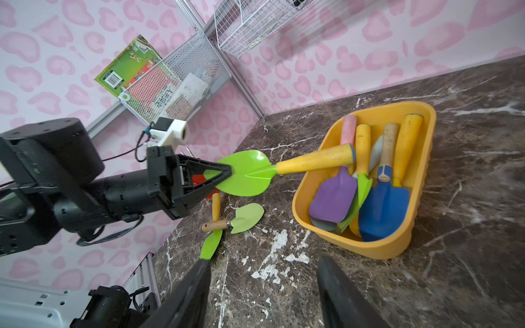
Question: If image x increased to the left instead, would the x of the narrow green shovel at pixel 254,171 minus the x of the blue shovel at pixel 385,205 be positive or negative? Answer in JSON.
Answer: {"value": "positive"}

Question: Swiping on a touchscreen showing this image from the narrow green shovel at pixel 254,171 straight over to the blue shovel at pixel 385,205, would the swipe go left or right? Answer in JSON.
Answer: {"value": "right"}

